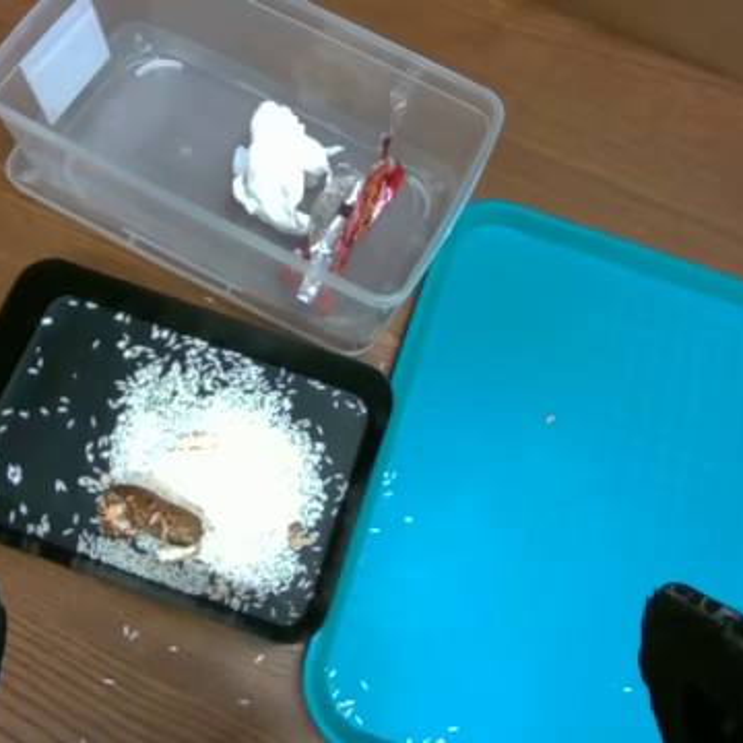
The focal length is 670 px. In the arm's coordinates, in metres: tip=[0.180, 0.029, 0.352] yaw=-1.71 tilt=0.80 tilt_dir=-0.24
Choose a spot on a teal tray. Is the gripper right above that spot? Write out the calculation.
Teal tray: pixel (593, 467)
Going straight down, the gripper lands at: (263, 607)
Offset right in the picture ≈ 0.232 m
Offset up in the picture ≈ 0.096 m
Picture right, in the arm's axes = (cos(yaw), sin(yaw)) = (cos(-1.71), sin(-1.71)) = (-0.139, -0.990)
Picture up, in the arm's axes = (-sin(yaw), cos(yaw)) = (0.990, -0.139)
Move = offset right · picture right + offset up · picture up = 0.232 · (-0.139, -0.990) + 0.096 · (0.990, -0.139) = (0.063, -0.243) m
New position = tip + move = (0.180, 0.029) + (0.063, -0.243) = (0.243, -0.214) m
Distance to move = √(0.063² + (-0.243)²) = 0.251 m
Lined up (within 0.02 m)? 0.251 ≥ 0.02, so no
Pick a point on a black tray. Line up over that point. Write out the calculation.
Black tray: pixel (69, 296)
Going straight down, the gripper lands at: (263, 607)
Offset right in the picture ≈ -0.149 m
Offset up in the picture ≈ 0.210 m
Picture right, in the arm's axes = (cos(yaw), sin(yaw)) = (cos(-1.71), sin(-1.71)) = (-0.139, -0.990)
Picture up, in the arm's axes = (-sin(yaw), cos(yaw)) = (0.990, -0.139)
Move = offset right · picture right + offset up · picture up = -0.149 · (-0.139, -0.990) + 0.210 · (0.990, -0.139) = (0.229, 0.118) m
New position = tip + move = (0.180, 0.029) + (0.229, 0.118) = (0.409, 0.147) m
Distance to move = √(0.229² + 0.118²) = 0.258 m
Lined up to begin with (within 0.02 m)? 0.258 ≥ 0.02, so no
